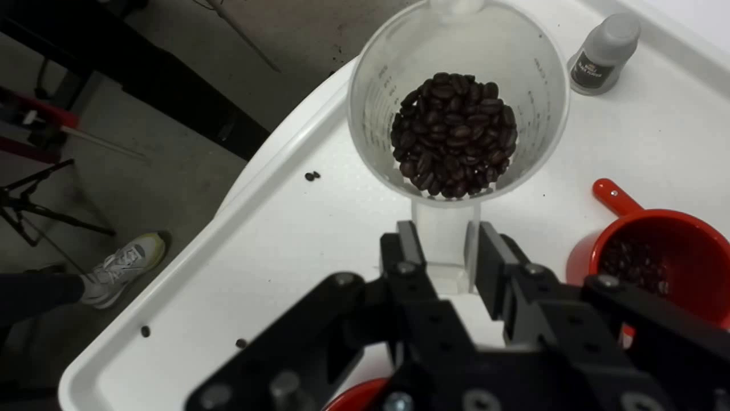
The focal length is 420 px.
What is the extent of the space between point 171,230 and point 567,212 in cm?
118.6

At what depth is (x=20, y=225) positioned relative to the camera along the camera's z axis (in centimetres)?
123.8

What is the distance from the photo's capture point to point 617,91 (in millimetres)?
379

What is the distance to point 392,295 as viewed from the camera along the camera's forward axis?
0.386 ft

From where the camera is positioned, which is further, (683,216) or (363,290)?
(683,216)

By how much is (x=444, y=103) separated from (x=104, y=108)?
5.037 feet

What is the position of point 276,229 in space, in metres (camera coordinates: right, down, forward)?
(-0.088, 0.025, 0.420)

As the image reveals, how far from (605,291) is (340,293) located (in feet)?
0.242

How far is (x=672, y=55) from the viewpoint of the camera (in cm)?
37.2

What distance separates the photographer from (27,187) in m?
1.360

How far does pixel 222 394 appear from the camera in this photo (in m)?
0.082

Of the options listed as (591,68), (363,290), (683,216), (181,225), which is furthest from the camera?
(181,225)

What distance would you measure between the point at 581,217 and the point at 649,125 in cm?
10.1

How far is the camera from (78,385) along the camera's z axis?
1.369ft

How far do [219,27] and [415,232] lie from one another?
1460 mm

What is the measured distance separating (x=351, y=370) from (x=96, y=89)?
1.641 m

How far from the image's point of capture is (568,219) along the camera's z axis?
0.369 meters

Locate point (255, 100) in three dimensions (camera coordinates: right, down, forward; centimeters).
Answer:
(-34.3, -33.1, 132.1)

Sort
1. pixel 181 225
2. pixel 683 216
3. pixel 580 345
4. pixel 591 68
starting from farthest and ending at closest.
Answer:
pixel 181 225 → pixel 591 68 → pixel 683 216 → pixel 580 345

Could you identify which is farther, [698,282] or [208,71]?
[208,71]

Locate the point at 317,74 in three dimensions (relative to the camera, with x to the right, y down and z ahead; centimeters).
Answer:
(-14.3, -40.2, 128.5)

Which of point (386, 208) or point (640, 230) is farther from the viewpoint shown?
point (386, 208)

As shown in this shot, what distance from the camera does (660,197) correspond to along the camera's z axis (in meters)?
0.358
